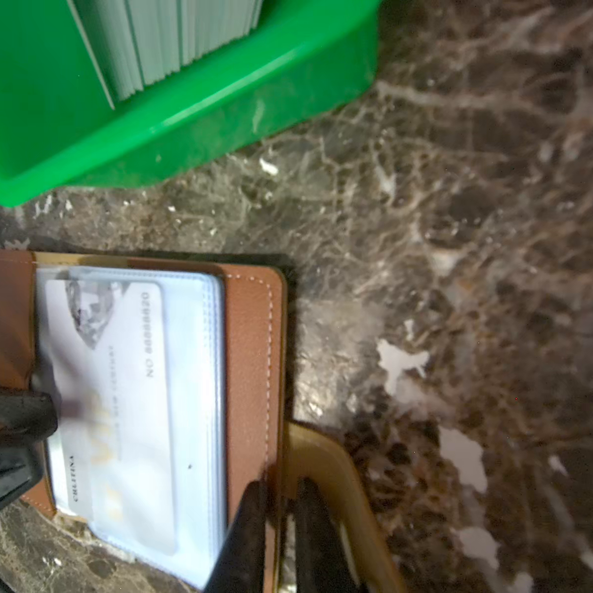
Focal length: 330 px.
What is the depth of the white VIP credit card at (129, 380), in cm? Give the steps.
True span ~ 9.5 cm
Endpoints: (128, 270), (132, 552)
Span in pixels = sqrt((132 - 128)**2 + (552 - 270)**2) = 282 px
Depth = focal length * true span / span in pixels = 330 * 9.5 / 282 = 11.1 cm
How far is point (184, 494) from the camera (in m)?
0.105
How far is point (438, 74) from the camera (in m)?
0.071
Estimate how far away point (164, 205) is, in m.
0.106
